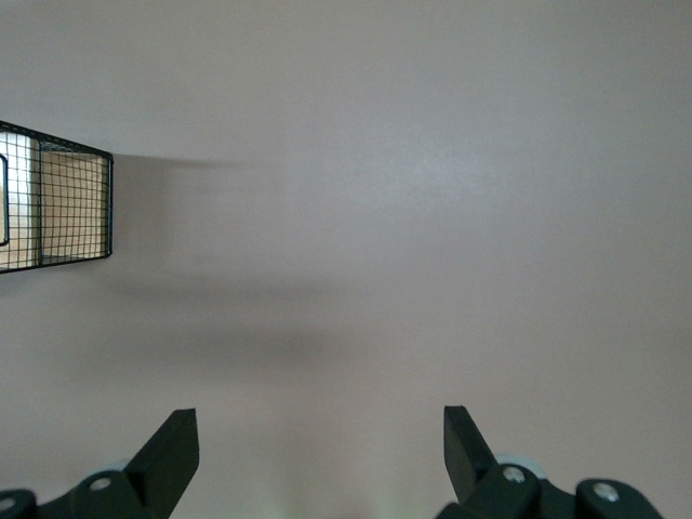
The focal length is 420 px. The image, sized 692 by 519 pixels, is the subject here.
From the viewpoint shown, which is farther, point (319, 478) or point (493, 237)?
point (319, 478)

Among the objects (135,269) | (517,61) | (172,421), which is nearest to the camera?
(172,421)

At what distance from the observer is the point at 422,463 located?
669 mm

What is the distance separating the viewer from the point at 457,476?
13.0 centimetres

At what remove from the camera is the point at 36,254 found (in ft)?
1.61

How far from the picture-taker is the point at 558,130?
610mm

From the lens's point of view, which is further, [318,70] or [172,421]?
[318,70]

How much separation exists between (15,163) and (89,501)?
517 mm

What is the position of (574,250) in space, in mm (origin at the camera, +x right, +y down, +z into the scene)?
(341, -17, 628)

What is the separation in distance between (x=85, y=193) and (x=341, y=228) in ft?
1.19

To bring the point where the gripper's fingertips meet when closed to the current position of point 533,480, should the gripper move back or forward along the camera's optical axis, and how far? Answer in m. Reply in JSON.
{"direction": "back", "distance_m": 0.062}

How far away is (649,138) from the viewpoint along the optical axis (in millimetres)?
608

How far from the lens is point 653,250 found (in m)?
0.62

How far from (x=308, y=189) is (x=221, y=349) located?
0.933ft

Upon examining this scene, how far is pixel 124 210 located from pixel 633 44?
78.7cm

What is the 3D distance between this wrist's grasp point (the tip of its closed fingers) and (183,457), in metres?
0.05

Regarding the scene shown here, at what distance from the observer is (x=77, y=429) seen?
67.2 cm

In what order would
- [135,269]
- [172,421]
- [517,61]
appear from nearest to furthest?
[172,421] → [517,61] → [135,269]

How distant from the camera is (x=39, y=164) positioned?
1.580 ft

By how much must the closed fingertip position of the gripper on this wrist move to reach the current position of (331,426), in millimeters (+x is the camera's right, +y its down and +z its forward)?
(-17, 204, 502)

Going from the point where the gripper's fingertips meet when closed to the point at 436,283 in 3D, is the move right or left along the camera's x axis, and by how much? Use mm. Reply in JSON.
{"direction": "right", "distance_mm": 144}

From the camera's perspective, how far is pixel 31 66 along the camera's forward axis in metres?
0.61

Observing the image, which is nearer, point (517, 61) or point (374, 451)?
point (517, 61)

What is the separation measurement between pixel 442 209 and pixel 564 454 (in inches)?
17.29

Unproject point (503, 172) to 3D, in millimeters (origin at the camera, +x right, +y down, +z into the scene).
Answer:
(229, -132, 619)

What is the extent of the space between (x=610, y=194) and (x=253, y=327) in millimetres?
575

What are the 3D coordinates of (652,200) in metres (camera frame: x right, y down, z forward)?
(0.453, -0.091, 0.618)
